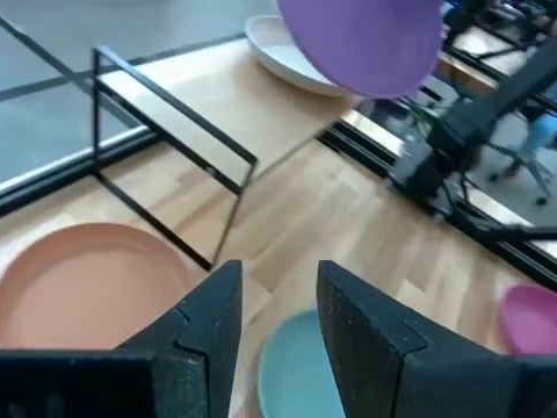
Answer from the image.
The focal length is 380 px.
What's the camera depth reading for the surface at x=376, y=192?
69.3 cm
is the camera less than 150 cm away from the surface at x=429, y=238
yes
Give the depth of the surface at x=478, y=230 relative to the camera.
69.3 cm
What's the distance from my viewpoint to the surface at x=521, y=98?
59.4 cm
Depth-wise, how much farther is the surface at x=450, y=201 than the surface at x=257, y=395?
34.2 cm
